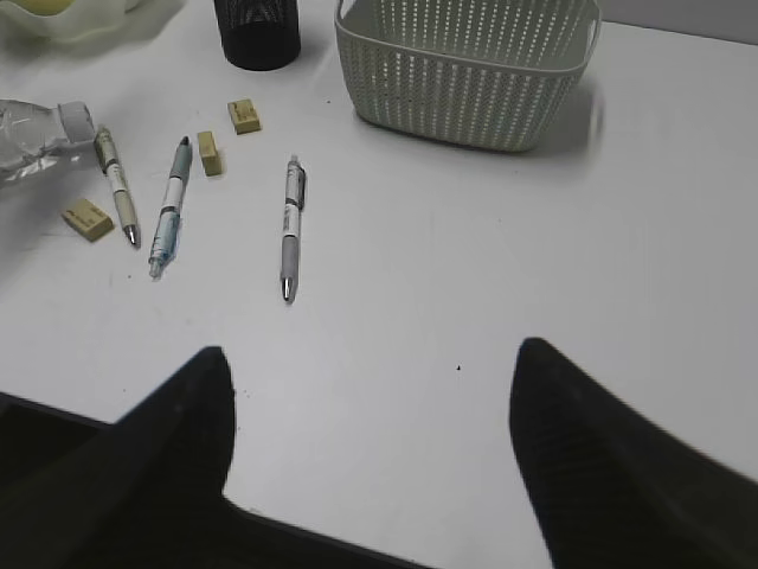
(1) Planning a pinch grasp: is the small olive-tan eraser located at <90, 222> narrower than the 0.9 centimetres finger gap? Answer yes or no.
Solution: No
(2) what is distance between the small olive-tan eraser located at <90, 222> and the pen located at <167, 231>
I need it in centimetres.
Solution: 5.5 centimetres
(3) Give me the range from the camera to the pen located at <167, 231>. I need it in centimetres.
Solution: 43.5 centimetres
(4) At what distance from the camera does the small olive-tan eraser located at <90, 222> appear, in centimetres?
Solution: 42.9 centimetres
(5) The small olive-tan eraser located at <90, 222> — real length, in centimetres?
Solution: 3.3 centimetres
